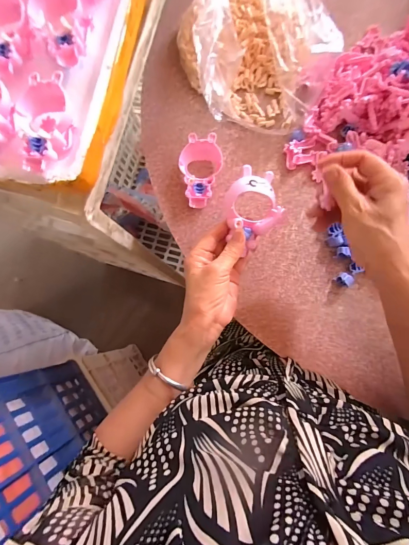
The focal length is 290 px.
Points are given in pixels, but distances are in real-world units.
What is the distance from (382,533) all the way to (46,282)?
4.522ft

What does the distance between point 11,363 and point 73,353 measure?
0.24 m

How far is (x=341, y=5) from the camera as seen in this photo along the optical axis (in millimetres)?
443

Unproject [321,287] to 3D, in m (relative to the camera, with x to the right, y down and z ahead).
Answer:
(0.156, 0.020, 0.387)

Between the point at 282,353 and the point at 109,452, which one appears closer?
the point at 109,452

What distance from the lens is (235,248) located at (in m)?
0.33

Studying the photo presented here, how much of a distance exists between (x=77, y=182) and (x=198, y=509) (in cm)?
30.5

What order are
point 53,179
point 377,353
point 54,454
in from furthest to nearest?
point 54,454, point 377,353, point 53,179

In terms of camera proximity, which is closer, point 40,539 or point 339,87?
point 40,539

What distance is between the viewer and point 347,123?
1.327ft

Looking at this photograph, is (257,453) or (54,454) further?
(54,454)

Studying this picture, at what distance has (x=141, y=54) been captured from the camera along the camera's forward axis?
367mm

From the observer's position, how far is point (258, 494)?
182 mm

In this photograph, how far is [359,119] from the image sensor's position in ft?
1.33

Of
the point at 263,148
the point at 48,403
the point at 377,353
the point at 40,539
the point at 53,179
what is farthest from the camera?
the point at 48,403

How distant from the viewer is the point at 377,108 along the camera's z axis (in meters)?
0.39

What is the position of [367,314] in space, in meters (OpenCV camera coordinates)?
(0.211, 0.055, 0.376)

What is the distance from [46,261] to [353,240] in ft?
4.27

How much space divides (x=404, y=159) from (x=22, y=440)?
721 millimetres

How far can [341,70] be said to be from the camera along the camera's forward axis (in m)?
0.41

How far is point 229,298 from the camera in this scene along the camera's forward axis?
1.111 ft

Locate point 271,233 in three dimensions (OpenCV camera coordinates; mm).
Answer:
(94, -55, 407)

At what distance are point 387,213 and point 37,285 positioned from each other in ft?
4.49
